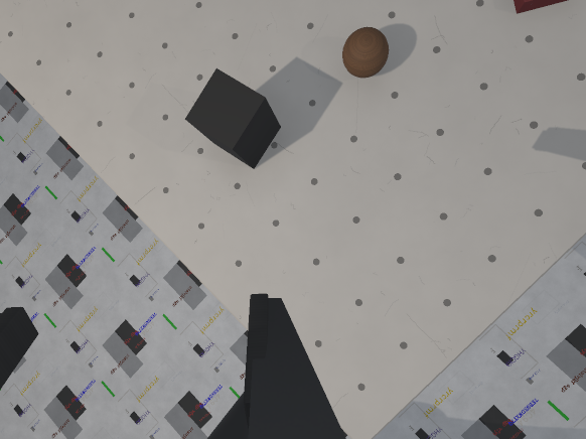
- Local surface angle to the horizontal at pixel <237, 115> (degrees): 0
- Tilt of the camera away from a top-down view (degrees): 10
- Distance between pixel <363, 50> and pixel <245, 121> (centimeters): 12.5
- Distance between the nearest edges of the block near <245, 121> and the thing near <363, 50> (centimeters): 8.1
